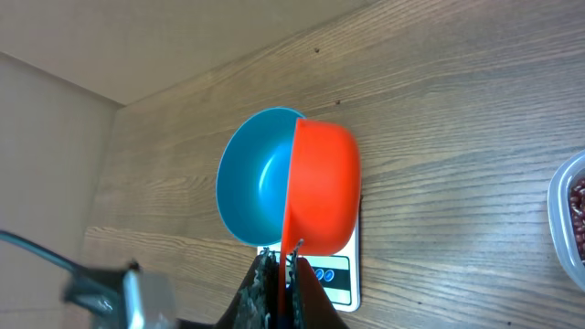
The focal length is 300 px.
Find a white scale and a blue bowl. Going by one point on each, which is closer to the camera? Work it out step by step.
White scale: at (335, 268), depth ≈ 35.5 cm
Blue bowl: at (252, 172), depth ≈ 43.0 cm
Comparison: 35.5 < 43.0
Closer to the camera: white scale
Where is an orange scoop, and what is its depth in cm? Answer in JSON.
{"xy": [322, 206], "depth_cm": 10.2}
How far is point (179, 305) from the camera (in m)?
0.534
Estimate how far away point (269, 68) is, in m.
0.555
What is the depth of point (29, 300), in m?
0.772
